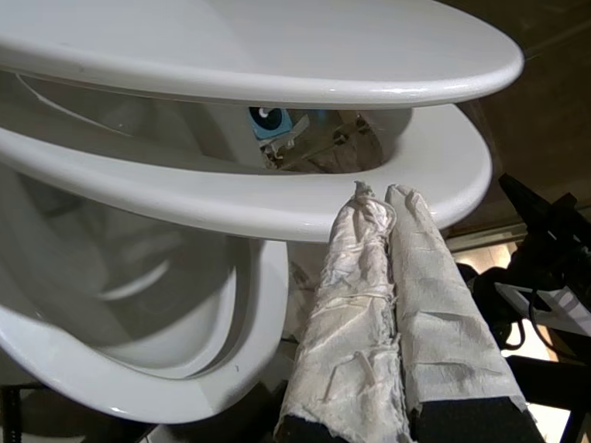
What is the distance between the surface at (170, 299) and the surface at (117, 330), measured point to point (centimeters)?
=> 7.3 cm.
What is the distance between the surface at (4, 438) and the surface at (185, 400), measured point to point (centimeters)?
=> 46.4 cm.
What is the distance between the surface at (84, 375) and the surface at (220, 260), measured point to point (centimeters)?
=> 25.1 cm.
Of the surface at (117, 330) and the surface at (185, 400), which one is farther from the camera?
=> The surface at (117, 330).
